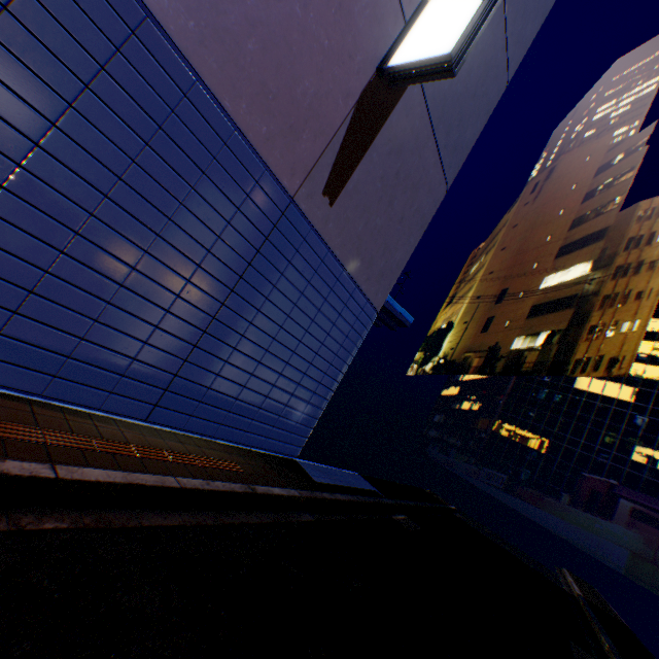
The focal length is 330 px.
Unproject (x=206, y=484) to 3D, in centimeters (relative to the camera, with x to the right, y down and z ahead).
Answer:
(-165, 208, 443)

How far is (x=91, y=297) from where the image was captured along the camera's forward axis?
4.18 meters

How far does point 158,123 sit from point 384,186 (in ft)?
16.8

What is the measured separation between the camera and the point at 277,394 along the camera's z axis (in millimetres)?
7316

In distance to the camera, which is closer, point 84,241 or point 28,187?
point 28,187

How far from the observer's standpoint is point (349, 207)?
7172 millimetres

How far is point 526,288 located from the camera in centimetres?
3192

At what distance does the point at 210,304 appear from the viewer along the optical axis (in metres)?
5.43

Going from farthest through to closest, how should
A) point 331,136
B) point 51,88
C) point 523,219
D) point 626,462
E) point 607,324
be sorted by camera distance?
point 626,462 > point 523,219 > point 607,324 > point 331,136 > point 51,88

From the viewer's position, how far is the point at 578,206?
103ft

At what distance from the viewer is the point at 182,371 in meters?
5.44

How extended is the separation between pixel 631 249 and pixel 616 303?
447 centimetres

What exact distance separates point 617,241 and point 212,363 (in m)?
29.9

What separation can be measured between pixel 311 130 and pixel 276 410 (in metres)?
5.67

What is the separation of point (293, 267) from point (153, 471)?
413cm

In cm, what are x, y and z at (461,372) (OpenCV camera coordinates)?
(1398, 451, 3481)

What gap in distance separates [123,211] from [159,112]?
131cm

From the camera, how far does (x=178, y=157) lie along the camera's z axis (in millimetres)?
4414

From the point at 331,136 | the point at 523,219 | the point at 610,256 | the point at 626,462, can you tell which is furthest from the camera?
the point at 626,462

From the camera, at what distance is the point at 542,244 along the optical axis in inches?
1337

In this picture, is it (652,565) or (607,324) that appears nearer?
(607,324)

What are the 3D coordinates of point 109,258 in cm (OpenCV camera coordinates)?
(-280, -90, 420)
